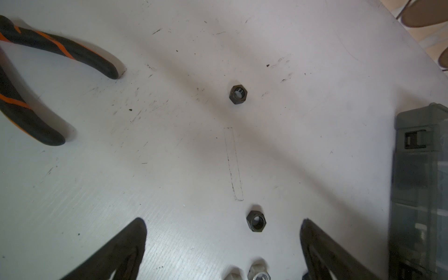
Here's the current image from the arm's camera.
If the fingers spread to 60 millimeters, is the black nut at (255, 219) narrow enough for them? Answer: Yes
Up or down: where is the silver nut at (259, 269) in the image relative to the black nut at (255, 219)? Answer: Down
